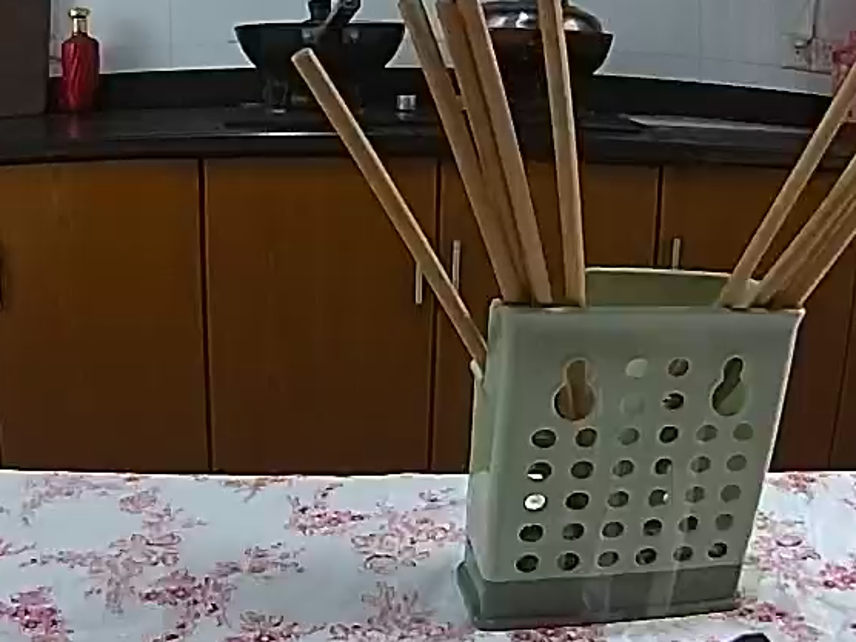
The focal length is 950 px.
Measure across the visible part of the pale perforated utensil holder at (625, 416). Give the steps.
Physical size ≈ 15.5 cm
Edges: (613, 620), (644, 270)
Apparent size = √((644 - 613)² + (620 - 270)²) = 351 px
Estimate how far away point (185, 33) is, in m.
1.95
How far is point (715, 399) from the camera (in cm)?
36.7
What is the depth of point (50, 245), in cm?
151.9
